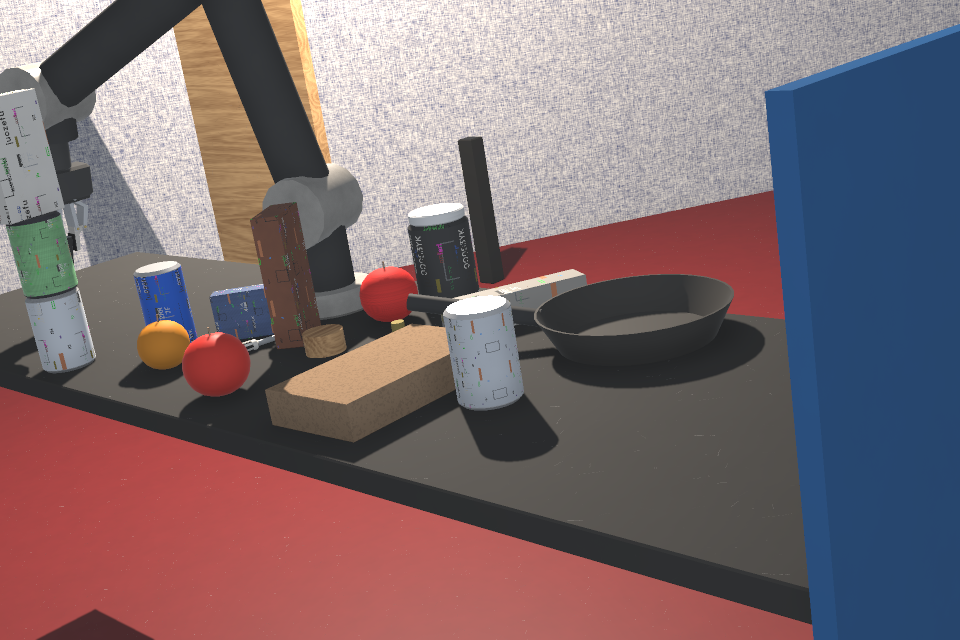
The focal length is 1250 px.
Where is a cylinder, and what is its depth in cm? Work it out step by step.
Position in the image: (324, 341)
Endpoints: (304, 345), (344, 337)
Size in pixels = √((344 − 304)² + (345 − 337)²) = 41 px
True size ≈ 5.3 cm
Depth = focal length × true size / size in pixels = 1250 × 5.3 / 41 = 161.6 cm
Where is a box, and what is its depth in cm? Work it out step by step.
Position in the image: (285, 273)
Endpoints: (272, 205), (300, 346)
Size in pixels = √((300 − 272)² + (346 − 205)²) = 144 px
True size ≈ 19.4 cm
Depth = focal length × true size / size in pixels = 1250 × 19.4 / 144 = 168.4 cm
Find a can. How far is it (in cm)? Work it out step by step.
Position in the image: (164, 295)
Endpoints: (142, 309), (188, 299)
Size in pixels = √((188 − 142)² + (309 − 299)²) = 47 px
True size ≈ 6.4 cm
Depth = focal length × true size / size in pixels = 1250 × 6.4 / 47 = 170.2 cm
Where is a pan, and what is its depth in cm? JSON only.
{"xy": [622, 316], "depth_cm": 158.6}
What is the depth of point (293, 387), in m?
1.389
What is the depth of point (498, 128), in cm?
483.7
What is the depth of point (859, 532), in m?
0.889
